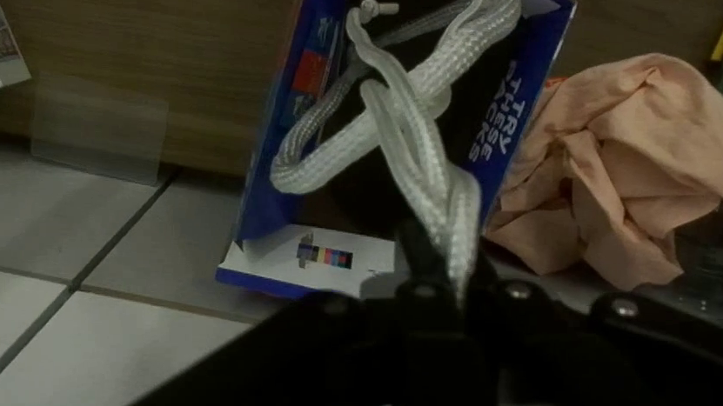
> For the spot at pixel (641,289) and the spot at pixel (265,197), how much farther from the camera is the first in metres? A rough figure will do.
0.21
> Which is the more faraway one, the spot at pixel (623,329) or the peach cloth at pixel (630,165)?
peach cloth at pixel (630,165)
> Depth check: which is nearer the camera, the spot at pixel (251,252) or the spot at pixel (672,110)?
spot at pixel (251,252)
